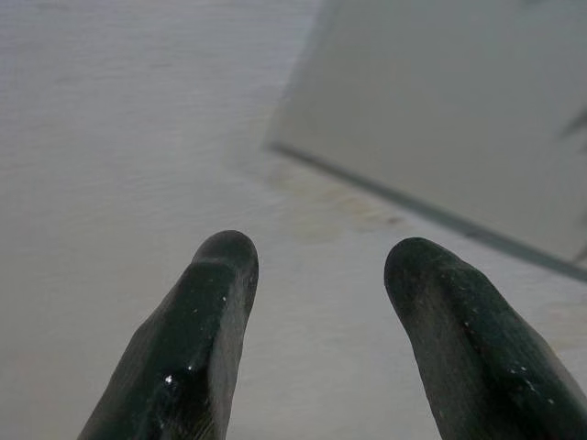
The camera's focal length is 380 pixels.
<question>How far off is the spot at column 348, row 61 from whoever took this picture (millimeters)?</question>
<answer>approximately 192 millimeters</answer>
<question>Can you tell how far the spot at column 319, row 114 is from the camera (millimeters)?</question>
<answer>approximately 206 millimeters</answer>
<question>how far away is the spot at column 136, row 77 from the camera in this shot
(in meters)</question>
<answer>approximately 0.197 meters</answer>
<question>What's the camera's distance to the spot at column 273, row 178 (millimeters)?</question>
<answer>approximately 225 millimeters</answer>
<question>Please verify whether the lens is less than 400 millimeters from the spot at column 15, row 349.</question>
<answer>yes</answer>
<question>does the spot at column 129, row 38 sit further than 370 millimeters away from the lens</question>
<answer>no</answer>
